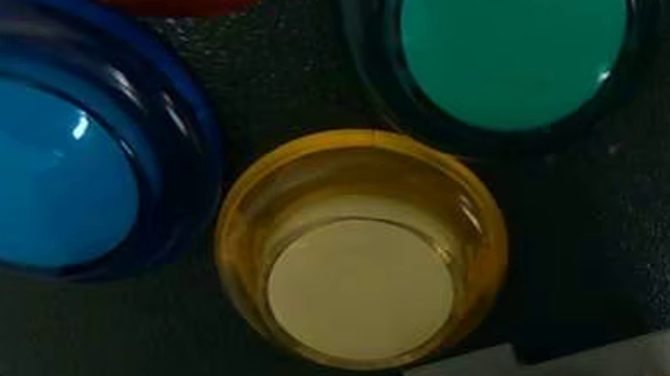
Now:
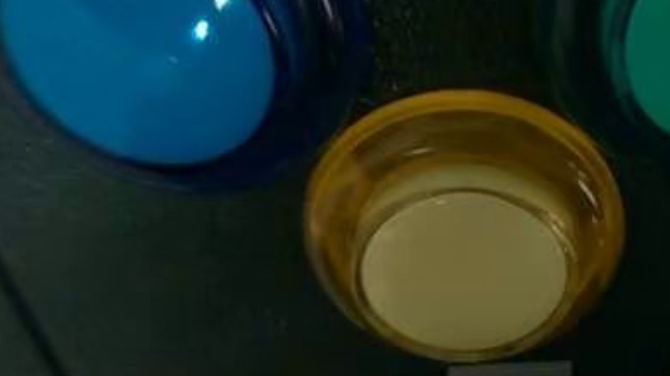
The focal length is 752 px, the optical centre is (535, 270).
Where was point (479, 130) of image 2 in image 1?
moved
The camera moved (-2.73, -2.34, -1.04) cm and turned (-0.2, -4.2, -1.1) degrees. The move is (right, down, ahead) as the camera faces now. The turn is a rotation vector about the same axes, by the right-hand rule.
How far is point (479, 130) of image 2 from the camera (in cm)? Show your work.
Match in image 1: it moved, so can't triangulate
Depth by eye ~ 6.7 cm
